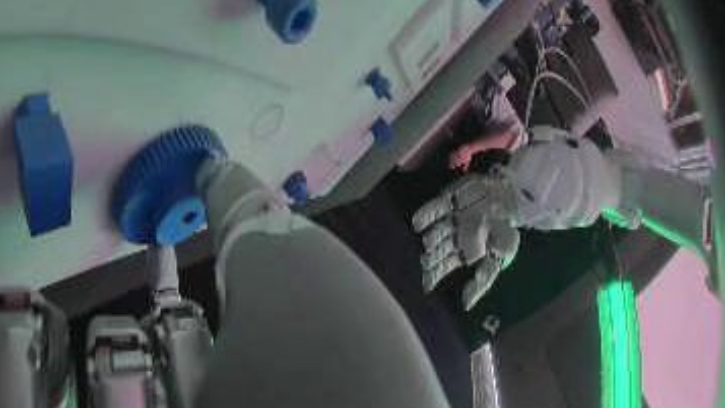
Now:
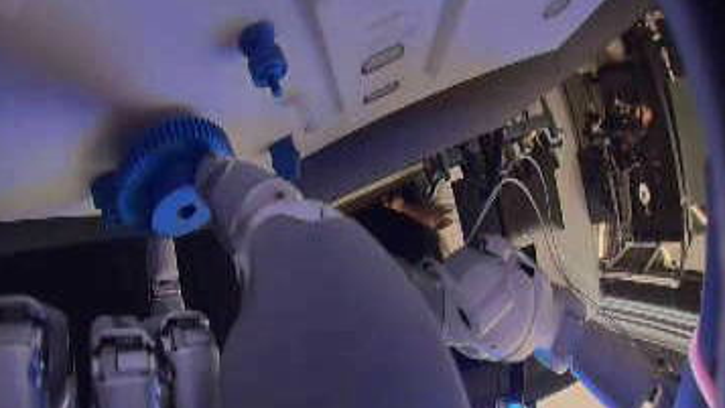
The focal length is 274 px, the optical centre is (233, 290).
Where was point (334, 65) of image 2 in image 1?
[407, 69]
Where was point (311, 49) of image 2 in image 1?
[395, 66]
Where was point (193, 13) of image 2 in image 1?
[353, 74]
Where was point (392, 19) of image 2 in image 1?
[431, 34]
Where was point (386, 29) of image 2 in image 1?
[429, 40]
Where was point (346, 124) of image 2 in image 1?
[413, 93]
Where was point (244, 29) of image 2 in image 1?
[369, 72]
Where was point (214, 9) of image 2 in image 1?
[360, 69]
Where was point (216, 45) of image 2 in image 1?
[358, 83]
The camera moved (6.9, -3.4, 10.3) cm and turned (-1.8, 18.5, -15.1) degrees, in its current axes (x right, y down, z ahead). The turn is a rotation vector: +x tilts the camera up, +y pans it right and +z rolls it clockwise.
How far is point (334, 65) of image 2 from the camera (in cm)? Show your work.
Same point in image 1: (407, 69)
Lens distortion: too large to triangulate
Estimated depth ≈ 10.5 cm
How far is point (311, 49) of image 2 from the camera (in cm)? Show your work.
Same point in image 1: (395, 66)
Lens distortion: too large to triangulate
Estimated depth ≈ 10.0 cm
